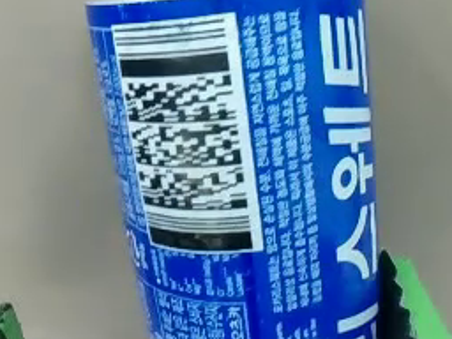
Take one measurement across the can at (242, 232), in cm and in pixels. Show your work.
True size ~ 4.6 cm
Endpoints: (128, 240), (375, 223)
Apparent size = sqrt((375 - 128)**2 + (240 - 223)**2) = 248 px
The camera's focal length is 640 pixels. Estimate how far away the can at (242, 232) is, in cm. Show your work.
Distance = focal length * true size / apparent size = 640 * 4.6 / 248 = 11.9 cm
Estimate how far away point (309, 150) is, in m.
0.11
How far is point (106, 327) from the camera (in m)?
0.17
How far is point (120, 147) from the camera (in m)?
0.11
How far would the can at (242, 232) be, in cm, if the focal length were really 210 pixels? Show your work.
Distance = focal length * true size / apparent size = 210 * 4.6 / 248 = 3.9 cm
